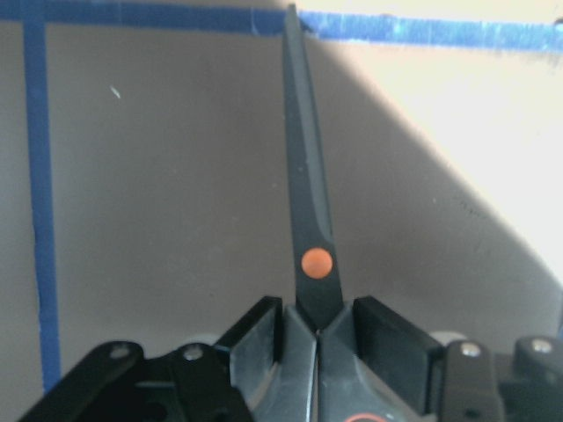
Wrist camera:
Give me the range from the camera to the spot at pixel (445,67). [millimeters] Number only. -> 164
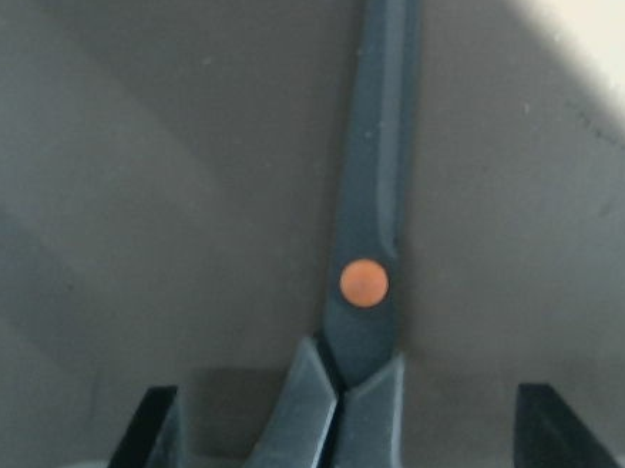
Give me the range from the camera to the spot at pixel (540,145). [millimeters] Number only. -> 146
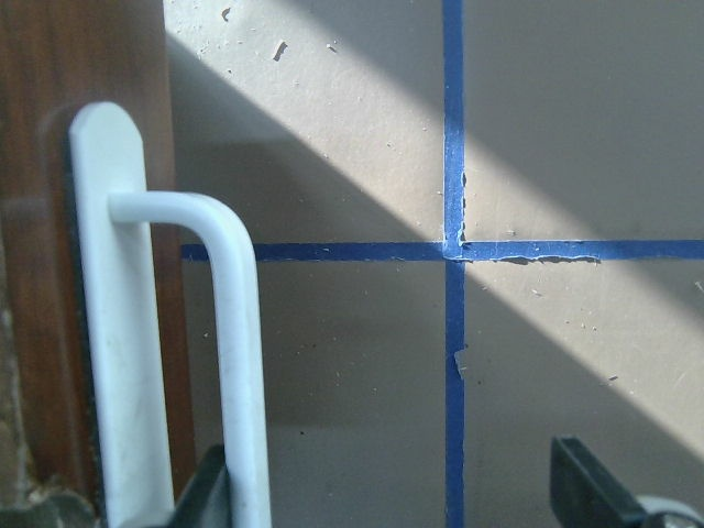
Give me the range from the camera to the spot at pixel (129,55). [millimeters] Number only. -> 149
